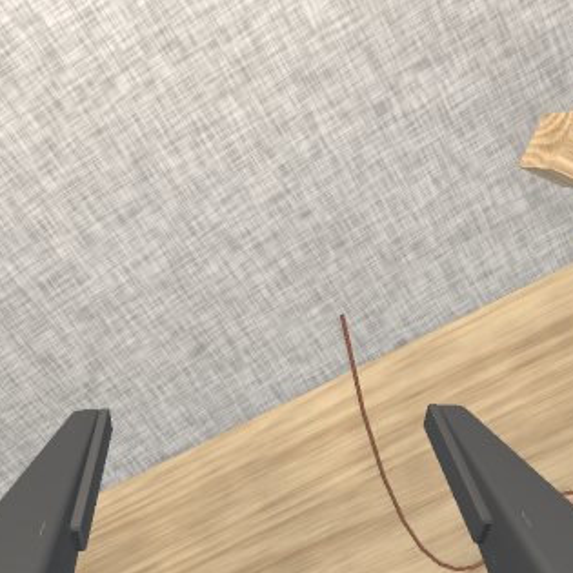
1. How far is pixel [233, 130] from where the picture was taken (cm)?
37.5
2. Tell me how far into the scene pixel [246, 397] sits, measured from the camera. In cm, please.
42.3
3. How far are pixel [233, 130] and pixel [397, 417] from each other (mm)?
252
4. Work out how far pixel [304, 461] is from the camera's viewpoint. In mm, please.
442
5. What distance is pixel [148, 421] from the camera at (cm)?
41.4
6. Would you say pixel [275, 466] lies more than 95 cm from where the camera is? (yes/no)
No
